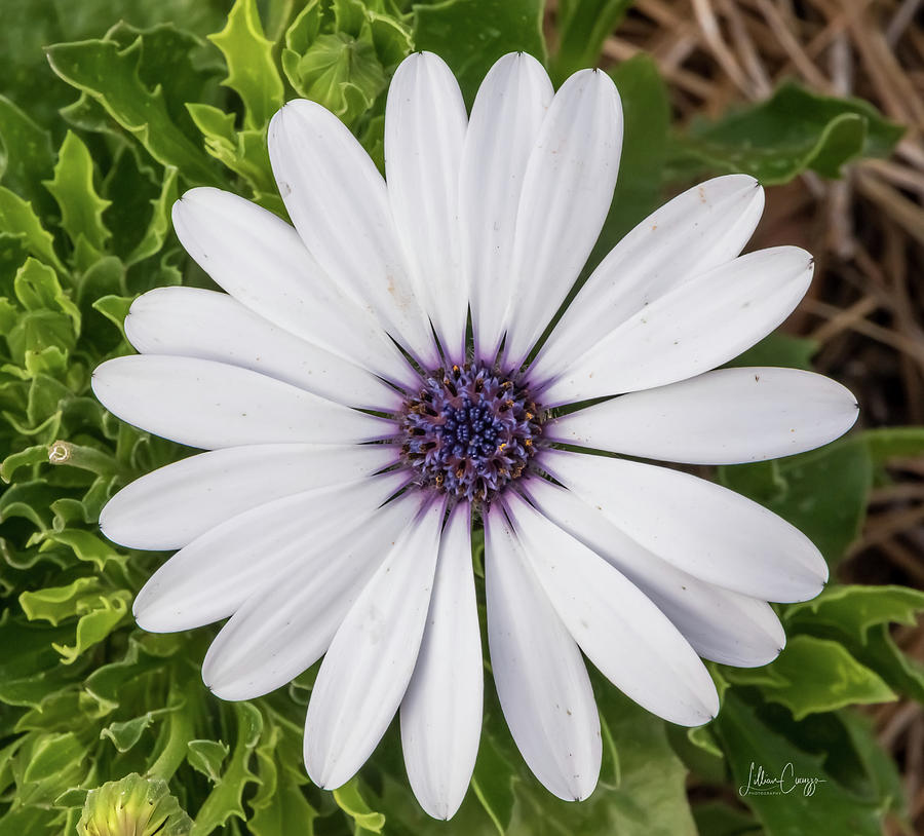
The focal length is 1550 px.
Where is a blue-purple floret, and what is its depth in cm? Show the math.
Position in the image: (469, 431)
Opposite edges: (405, 462), (533, 402)
Size in pixels = √((533 - 405)² + (462 - 402)²) = 141 px
Actual size ≈ 1.3 cm
Distance from the camera = focal length × actual size / size in pixels = 1550 × 1.3 / 141 = 14.3 cm
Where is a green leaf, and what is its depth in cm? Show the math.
Position in the image: (792, 136)
Opposite edges: (679, 146), (902, 127)
Size in pixels = √((902 - 679)² + (146 - 127)²) = 224 px
Actual size ≈ 2.4 cm
Distance from the camera = focal length × actual size / size in pixels = 1550 × 2.4 / 224 = 16.6 cm
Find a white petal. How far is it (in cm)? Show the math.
Position in the image: (445, 683)
Opposite edges: (435, 815), (460, 504)
Size in pixels = √((460 - 435)² + (815 - 504)²) = 312 px
Actual size ≈ 2.5 cm
Distance from the camera = focal length × actual size / size in pixels = 1550 × 2.5 / 312 = 12.4 cm
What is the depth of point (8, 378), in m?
0.142
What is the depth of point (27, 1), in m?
0.153
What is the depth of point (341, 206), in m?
0.125
